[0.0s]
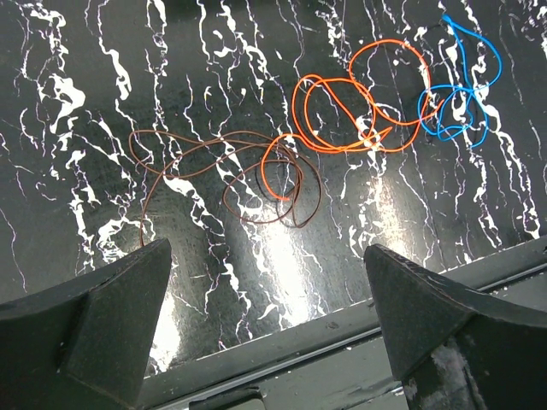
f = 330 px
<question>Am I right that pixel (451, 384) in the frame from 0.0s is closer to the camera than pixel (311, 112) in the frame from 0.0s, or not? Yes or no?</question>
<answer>yes</answer>
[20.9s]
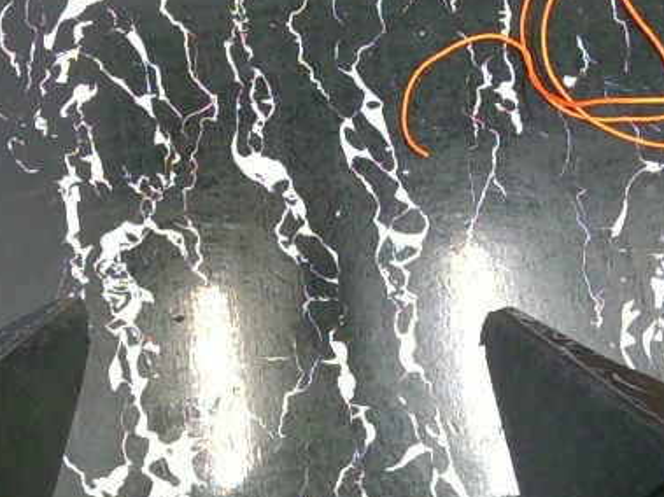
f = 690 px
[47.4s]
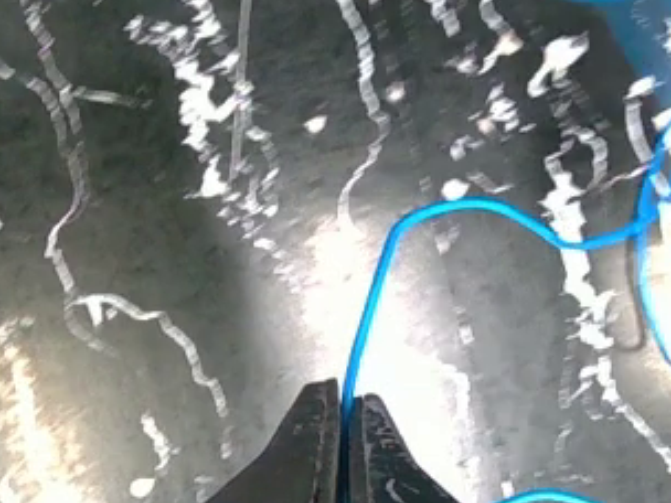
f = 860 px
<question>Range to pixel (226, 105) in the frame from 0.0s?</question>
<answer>around 13.9 inches</answer>
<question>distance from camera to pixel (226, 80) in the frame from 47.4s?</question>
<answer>around 10.5 inches</answer>
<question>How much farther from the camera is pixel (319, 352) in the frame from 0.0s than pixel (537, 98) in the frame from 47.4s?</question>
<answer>3.3 inches</answer>
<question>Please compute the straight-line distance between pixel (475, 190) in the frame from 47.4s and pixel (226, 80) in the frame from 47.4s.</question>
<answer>around 3.4 inches</answer>
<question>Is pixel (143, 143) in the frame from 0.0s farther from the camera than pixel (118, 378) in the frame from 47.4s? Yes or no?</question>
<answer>yes</answer>
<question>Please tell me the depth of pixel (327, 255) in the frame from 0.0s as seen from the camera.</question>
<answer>around 14.4 inches</answer>
